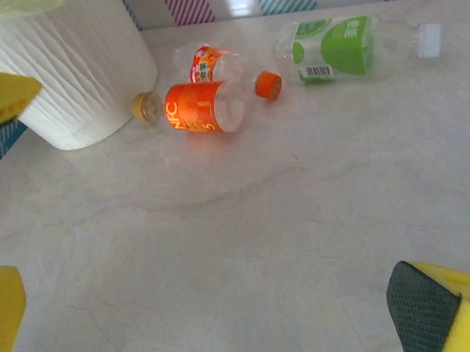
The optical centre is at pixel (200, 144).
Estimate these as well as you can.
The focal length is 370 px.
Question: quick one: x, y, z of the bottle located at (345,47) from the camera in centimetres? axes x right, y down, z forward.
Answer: (14.7, -9.8, 37.1)

